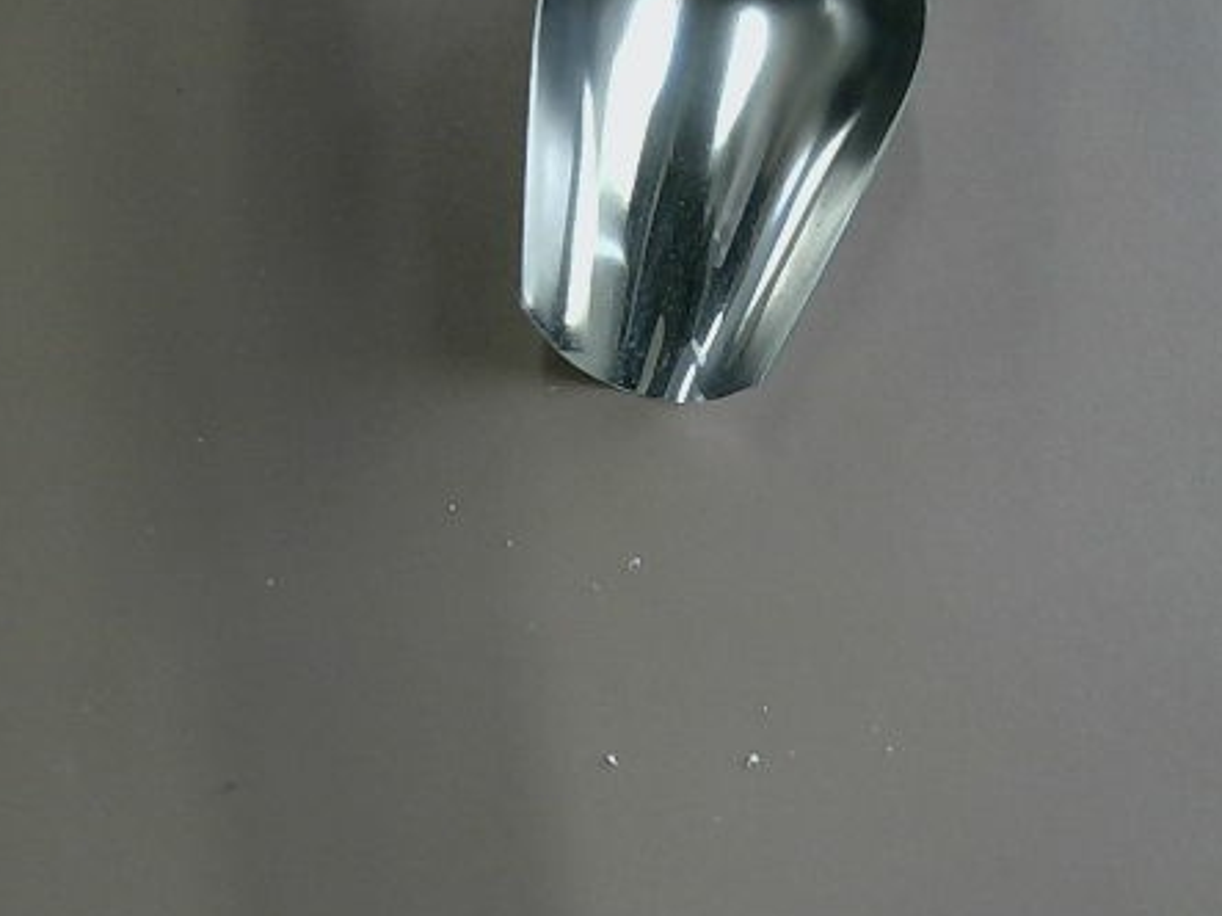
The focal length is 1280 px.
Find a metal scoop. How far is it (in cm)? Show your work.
Pixel: (710, 97)
Endpoints: (527, 98), (898, 123)
Apparent size = sqrt((898 - 527)^2 + (123 - 98)^2) = 372 px
True size ≈ 9.4 cm
Distance = focal length * true size / apparent size = 1280 * 9.4 / 372 = 32.3 cm
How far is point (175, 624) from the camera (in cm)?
35.3
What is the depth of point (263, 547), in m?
0.354
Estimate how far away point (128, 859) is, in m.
0.353
